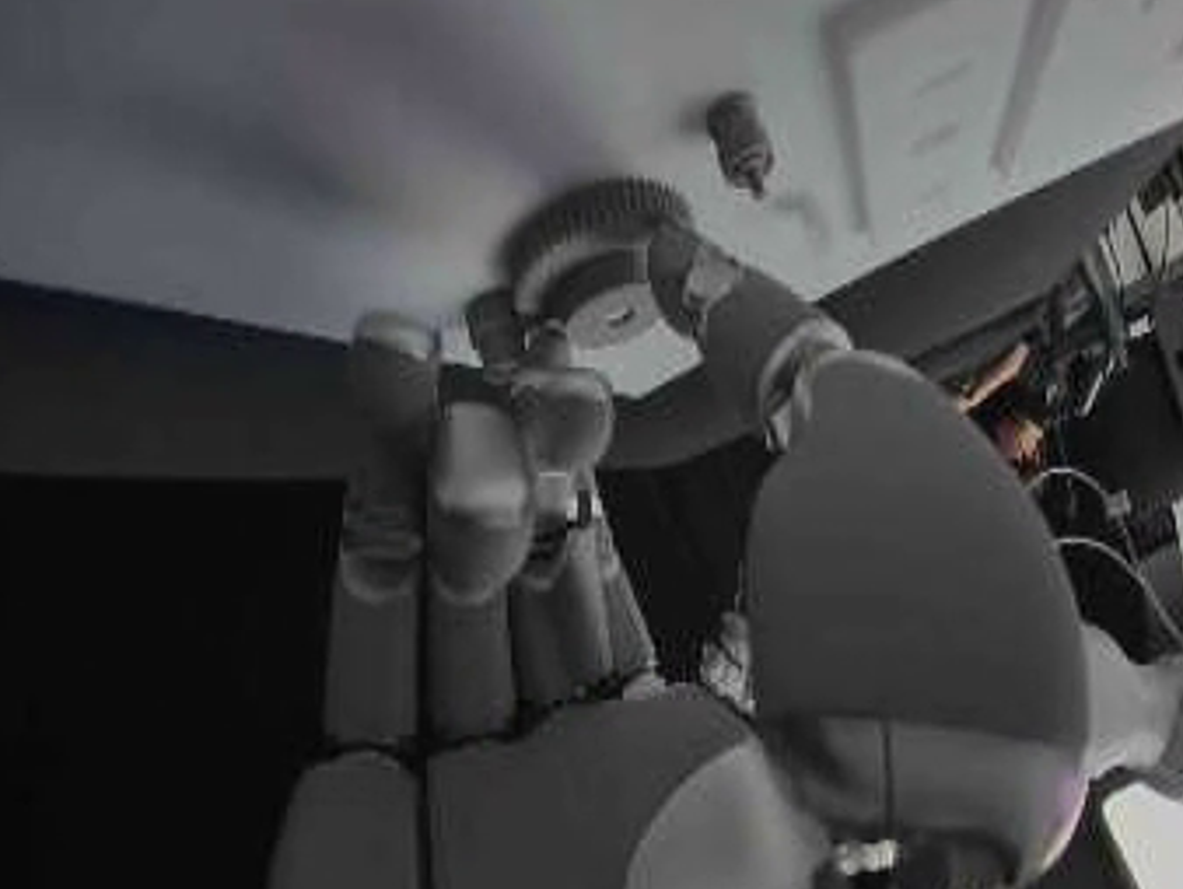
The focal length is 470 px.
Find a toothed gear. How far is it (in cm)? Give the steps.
Position in the image: (575, 229)
Opposite edges: (513, 288), (675, 190)
Span in the image = sqrt((675 - 513)**2 + (288 - 190)**2) = 189 px
True span ~ 5.1 cm
Distance = focal length * true span / span in the image = 470 * 5.1 / 189 = 12.7 cm
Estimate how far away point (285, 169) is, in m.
0.073
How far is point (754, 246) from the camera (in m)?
0.177
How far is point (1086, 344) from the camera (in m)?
0.793
